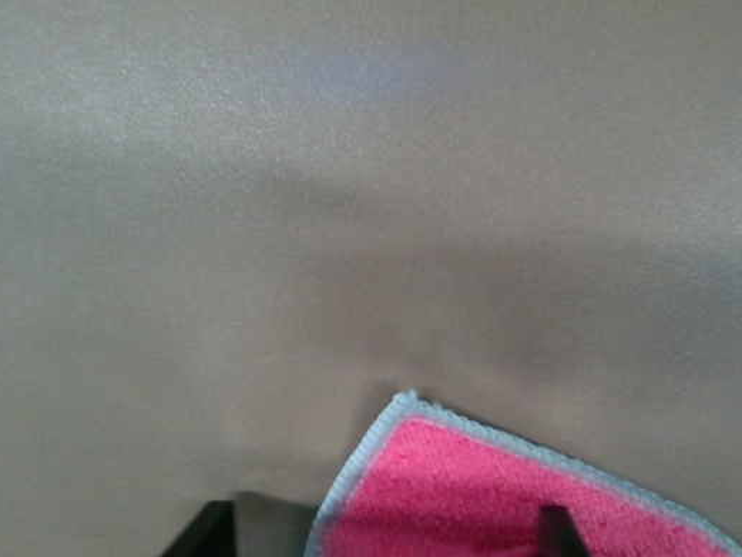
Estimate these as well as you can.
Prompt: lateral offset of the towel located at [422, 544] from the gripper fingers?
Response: Right by 9 mm.

